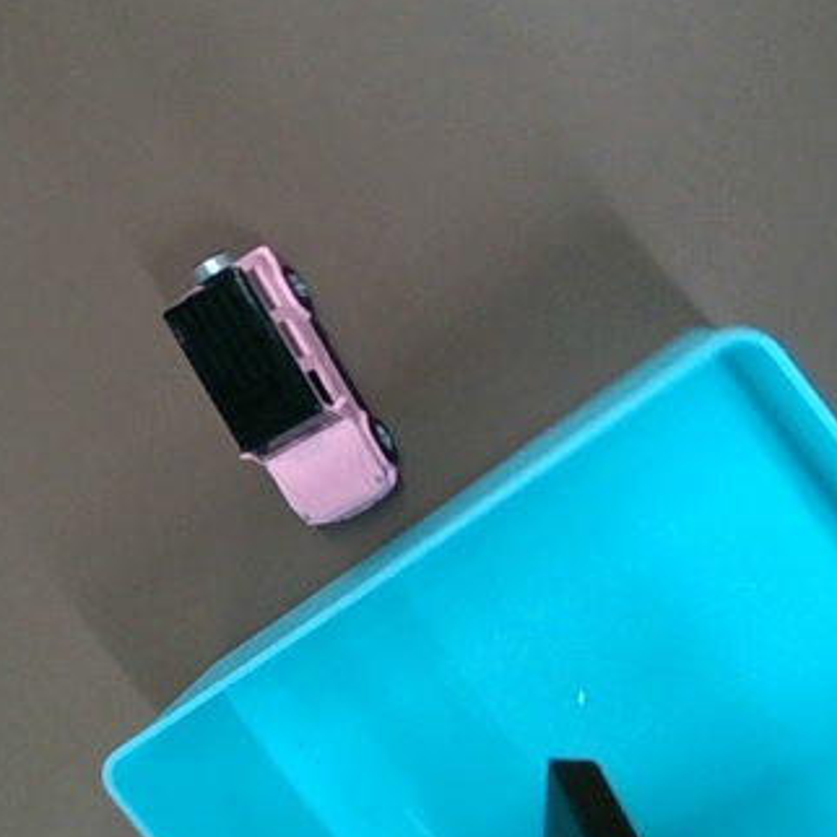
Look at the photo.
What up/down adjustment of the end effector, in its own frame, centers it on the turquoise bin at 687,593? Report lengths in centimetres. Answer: Down 5.3 cm.
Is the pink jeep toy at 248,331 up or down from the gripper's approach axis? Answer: Up.
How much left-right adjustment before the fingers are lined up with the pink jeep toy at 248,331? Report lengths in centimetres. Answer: Left 1.9 cm.
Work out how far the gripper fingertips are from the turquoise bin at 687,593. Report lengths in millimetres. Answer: Around 332 mm.
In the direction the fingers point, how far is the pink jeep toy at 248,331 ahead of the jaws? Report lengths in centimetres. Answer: Around 26.6 cm.
